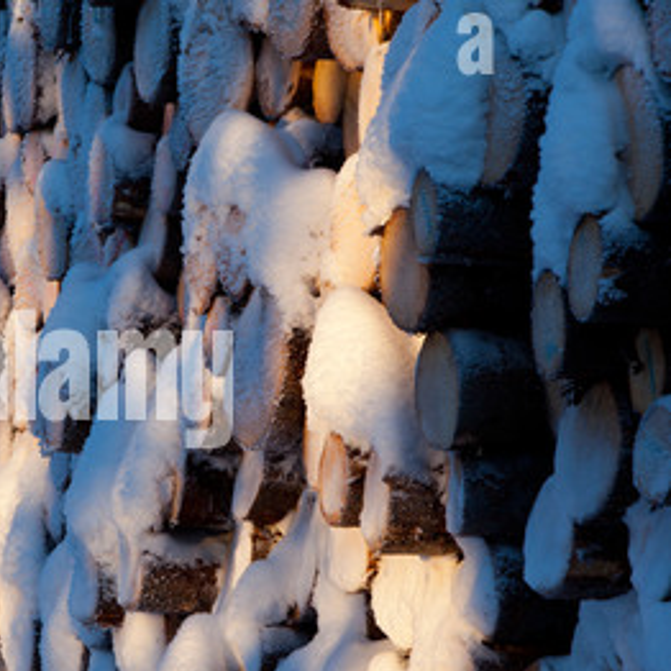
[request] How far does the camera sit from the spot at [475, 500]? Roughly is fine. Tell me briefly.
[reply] Its depth is about 4.1 meters.
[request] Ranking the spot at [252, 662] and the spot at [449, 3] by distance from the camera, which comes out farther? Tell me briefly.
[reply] The more distant is the spot at [252, 662].
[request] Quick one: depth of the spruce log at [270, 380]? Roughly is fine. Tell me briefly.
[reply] Somewhere near 4.6 meters.
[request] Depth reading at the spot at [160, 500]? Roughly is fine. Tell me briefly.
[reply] Roughly 5.1 meters from the viewpoint.
